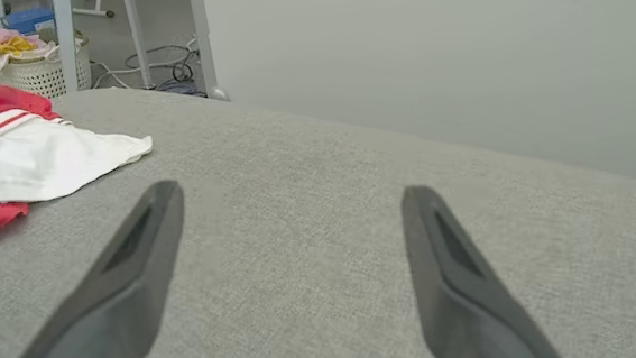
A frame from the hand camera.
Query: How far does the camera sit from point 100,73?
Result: 170cm
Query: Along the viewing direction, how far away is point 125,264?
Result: 9cm
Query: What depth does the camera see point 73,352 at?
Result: 7cm
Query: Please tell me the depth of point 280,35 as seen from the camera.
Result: 76cm
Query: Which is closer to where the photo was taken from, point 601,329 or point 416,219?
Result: Point 416,219
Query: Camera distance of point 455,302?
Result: 8cm
